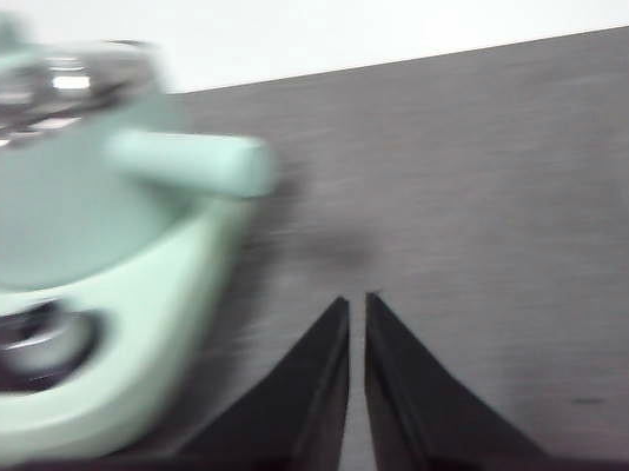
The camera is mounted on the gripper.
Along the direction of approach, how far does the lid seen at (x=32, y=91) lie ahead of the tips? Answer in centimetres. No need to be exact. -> 19 cm
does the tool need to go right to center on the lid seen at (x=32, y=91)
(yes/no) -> no
